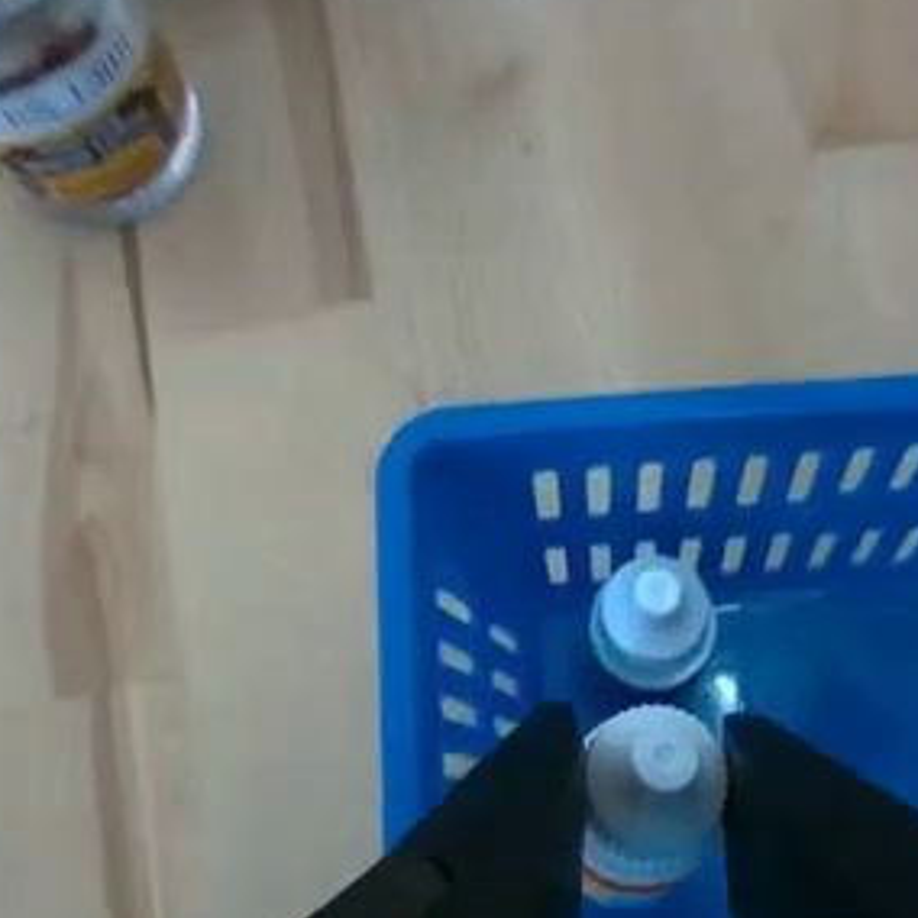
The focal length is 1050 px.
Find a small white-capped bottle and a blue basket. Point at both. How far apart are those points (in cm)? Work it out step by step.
Small white-capped bottle: pixel (651, 619), depth ≈ 13.1 cm
Blue basket: pixel (903, 512), depth ≈ 15.1 cm
Difference across the image ≈ 4.1 cm
Depth difference = 15.1 - 13.1 = 2.0 cm
Straight-line distance = √(difference across the image² + depth difference²) = √(4.1² + 2.0²) = 4.6 cm
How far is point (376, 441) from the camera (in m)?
0.191
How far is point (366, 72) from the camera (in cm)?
21.1
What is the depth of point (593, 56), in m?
0.209
